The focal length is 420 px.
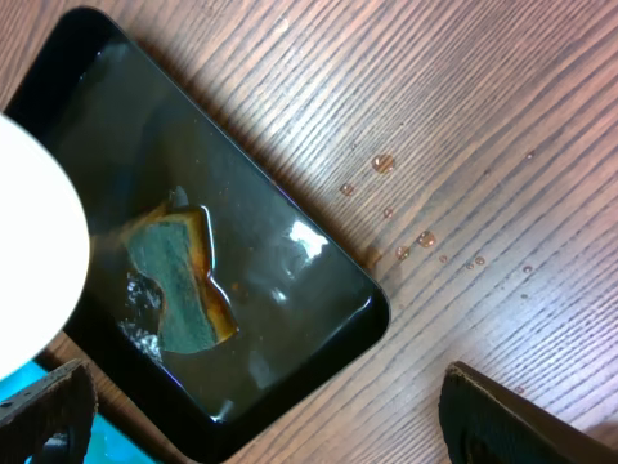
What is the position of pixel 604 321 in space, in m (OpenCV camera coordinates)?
(0.173, 0.053, 0.264)

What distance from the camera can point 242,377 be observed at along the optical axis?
30.8 cm

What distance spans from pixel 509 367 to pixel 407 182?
0.443ft

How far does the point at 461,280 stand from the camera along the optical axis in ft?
0.892

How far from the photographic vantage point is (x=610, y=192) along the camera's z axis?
25.0cm

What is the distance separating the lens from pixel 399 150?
0.858 feet

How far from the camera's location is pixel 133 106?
0.277 meters

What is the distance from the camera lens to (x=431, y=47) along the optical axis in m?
0.247

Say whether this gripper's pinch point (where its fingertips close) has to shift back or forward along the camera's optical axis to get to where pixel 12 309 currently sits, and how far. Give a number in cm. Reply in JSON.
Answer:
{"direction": "forward", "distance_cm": 10.6}

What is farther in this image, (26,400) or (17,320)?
(17,320)

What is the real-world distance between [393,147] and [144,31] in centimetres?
18.2

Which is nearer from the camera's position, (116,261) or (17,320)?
(17,320)

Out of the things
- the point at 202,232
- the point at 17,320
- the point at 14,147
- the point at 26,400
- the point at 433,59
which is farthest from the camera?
the point at 202,232

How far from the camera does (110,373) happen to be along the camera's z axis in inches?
11.36

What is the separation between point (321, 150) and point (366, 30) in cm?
7.4

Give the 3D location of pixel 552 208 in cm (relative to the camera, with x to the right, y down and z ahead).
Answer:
(14.0, -1.4, 25.6)

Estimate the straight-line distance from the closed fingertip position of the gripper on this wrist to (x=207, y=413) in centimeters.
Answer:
25.9

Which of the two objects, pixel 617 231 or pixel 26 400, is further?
pixel 617 231

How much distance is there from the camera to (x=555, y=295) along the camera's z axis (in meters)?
0.266

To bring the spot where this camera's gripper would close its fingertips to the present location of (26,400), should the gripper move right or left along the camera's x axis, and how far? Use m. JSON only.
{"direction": "left", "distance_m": 0.039}

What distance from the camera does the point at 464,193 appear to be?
0.857 ft

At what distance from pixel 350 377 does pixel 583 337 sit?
0.144 m

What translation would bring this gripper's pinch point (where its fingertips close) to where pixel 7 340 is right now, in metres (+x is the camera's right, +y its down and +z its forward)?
(-0.150, 0.024, 0.111)

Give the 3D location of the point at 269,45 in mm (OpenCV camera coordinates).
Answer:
(-25, -117, 260)

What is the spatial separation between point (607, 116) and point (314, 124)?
6.27 inches

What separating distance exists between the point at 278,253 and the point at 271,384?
10.0 cm

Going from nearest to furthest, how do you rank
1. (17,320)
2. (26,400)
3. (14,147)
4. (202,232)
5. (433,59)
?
(26,400) → (14,147) → (17,320) → (433,59) → (202,232)
